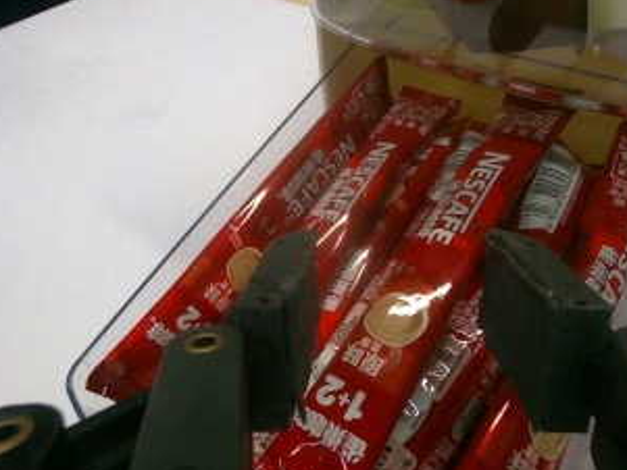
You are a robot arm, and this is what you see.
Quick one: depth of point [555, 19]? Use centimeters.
9.6 cm
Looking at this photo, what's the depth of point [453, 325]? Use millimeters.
119 mm
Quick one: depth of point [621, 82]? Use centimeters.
10.4 cm
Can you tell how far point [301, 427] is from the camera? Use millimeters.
106 mm
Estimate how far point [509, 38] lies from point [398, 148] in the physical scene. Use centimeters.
5.8 cm
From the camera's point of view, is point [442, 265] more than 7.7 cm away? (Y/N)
Y
